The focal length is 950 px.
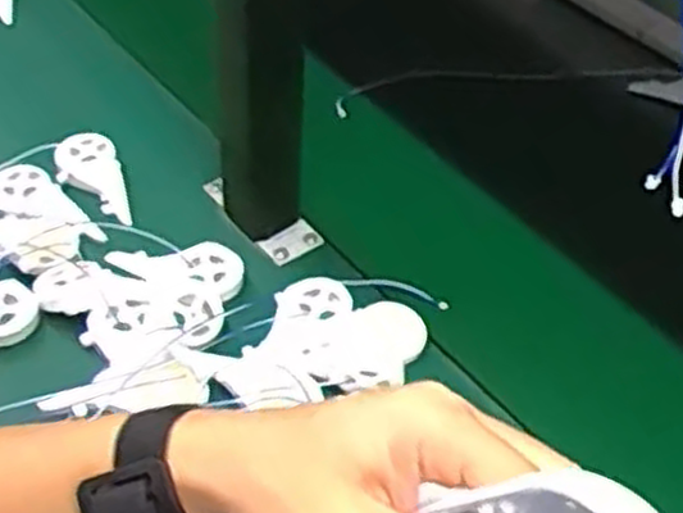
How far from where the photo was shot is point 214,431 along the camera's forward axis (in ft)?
1.07

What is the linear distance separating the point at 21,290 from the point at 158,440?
0.32 m

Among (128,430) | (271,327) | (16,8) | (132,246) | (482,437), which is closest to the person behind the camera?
(482,437)

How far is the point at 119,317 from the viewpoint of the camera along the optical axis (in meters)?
0.60

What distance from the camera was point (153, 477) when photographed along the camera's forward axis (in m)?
0.32

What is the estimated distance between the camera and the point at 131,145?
2.563 feet

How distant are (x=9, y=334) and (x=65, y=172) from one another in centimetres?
15.2

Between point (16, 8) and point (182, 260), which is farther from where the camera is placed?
point (16, 8)

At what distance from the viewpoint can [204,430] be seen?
12.87 inches

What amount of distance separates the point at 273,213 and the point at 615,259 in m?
0.50

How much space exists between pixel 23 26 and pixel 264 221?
353 millimetres

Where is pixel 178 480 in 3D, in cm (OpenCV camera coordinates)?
(-5.5, 7.5, 32.1)

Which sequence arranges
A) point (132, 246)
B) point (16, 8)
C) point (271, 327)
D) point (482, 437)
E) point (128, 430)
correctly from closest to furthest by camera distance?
point (482, 437)
point (128, 430)
point (271, 327)
point (132, 246)
point (16, 8)

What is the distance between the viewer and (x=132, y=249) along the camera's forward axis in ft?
2.15

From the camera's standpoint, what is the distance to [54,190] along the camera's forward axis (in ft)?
2.27

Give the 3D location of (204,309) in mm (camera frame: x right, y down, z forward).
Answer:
(-87, 34, 604)

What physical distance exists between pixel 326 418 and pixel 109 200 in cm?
43.7

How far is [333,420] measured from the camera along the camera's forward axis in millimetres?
310

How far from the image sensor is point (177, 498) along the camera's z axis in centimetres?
32.2

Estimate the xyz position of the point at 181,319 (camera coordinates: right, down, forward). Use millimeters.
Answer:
(-100, 39, 593)

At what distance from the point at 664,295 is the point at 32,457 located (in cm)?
84.9

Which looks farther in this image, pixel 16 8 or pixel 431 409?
pixel 16 8
